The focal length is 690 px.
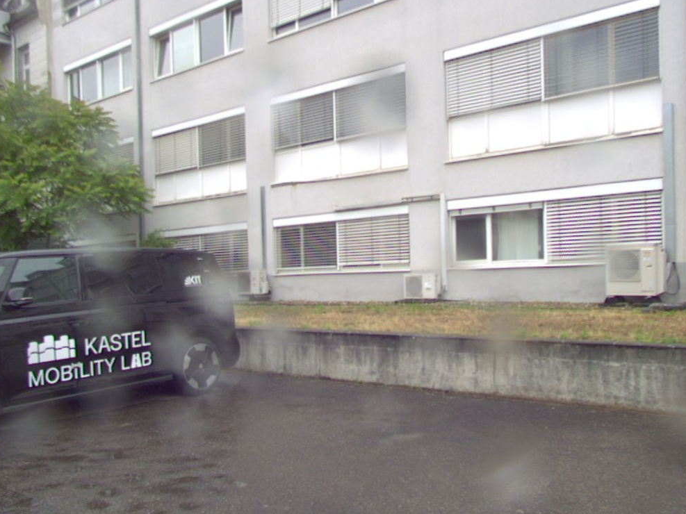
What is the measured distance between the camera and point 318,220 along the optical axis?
17.0 m

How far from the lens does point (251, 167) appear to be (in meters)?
18.5

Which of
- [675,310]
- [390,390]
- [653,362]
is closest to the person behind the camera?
[653,362]

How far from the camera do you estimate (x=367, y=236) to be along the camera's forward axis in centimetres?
1612

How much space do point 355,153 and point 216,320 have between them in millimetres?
8332

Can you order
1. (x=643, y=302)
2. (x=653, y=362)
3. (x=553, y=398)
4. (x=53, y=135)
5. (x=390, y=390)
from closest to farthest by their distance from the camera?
1. (x=653, y=362)
2. (x=553, y=398)
3. (x=390, y=390)
4. (x=643, y=302)
5. (x=53, y=135)

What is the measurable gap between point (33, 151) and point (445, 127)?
35.7 ft

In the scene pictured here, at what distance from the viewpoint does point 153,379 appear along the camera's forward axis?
8.21 m

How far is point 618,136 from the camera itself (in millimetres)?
12440

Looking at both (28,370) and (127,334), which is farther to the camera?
(127,334)

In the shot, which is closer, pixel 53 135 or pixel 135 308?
pixel 135 308

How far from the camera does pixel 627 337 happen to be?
7.52 m

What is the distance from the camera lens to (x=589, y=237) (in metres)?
12.9

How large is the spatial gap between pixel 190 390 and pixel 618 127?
8800 millimetres

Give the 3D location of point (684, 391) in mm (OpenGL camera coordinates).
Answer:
(3270, -1258, -6690)

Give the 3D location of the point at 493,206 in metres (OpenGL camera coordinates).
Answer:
(3.02, 0.98, -14.08)

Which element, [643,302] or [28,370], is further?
[643,302]

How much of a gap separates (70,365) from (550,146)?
9.57 meters

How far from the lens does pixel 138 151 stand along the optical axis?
862 inches

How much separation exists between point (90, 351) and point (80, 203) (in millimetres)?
10380

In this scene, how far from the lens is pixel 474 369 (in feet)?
26.7

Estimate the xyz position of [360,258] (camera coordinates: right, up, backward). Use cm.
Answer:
(39, -4, -1624)

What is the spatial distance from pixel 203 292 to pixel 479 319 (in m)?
4.15
